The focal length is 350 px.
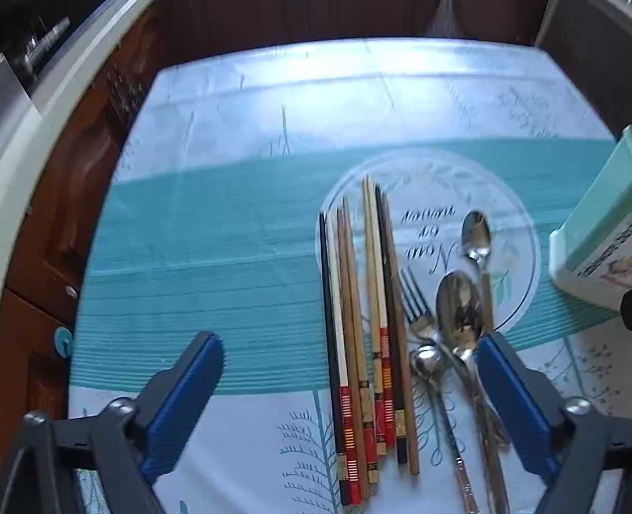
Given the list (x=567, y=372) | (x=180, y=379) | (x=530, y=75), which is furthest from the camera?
(x=530, y=75)

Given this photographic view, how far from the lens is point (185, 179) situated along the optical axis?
12.88 inches

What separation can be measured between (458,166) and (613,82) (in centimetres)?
69.0

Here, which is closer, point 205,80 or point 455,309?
point 455,309

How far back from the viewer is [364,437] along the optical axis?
0.664 feet

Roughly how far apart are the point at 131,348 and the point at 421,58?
0.48m

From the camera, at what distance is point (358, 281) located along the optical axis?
0.26 meters

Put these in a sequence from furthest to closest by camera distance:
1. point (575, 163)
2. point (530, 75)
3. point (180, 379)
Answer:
point (530, 75)
point (575, 163)
point (180, 379)

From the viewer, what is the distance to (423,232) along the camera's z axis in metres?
0.27

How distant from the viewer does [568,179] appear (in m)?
0.29

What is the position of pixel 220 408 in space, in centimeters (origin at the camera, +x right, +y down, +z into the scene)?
(-6.9, 10.7, 22.3)

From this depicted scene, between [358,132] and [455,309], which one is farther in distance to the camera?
[358,132]

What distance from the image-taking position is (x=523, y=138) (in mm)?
318

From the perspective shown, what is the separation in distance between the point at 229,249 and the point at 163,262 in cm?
6.3

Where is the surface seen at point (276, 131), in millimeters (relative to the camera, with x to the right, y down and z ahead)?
(-43, -131, 346)

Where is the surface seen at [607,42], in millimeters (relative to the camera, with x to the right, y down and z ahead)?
(688, -511, 482)

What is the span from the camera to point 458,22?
755mm

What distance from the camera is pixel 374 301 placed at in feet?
0.81

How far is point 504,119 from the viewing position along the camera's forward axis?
1.092 feet

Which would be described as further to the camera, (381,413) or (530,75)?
(530,75)

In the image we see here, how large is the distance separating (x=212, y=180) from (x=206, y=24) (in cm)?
67.9

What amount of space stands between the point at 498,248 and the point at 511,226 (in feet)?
0.09

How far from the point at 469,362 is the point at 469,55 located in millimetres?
424
